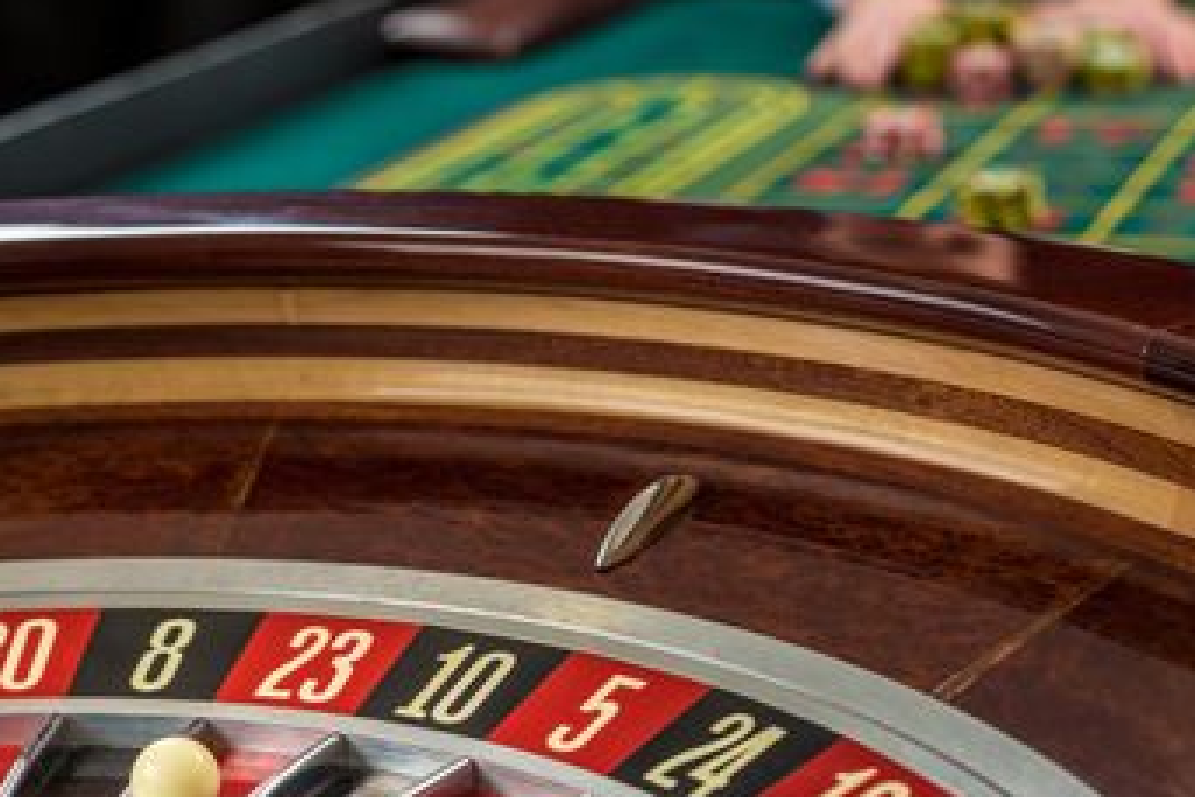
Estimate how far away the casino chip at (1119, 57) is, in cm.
292.0
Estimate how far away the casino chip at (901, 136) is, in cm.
258.0
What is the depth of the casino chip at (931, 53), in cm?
293.9
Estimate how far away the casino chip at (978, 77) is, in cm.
288.1
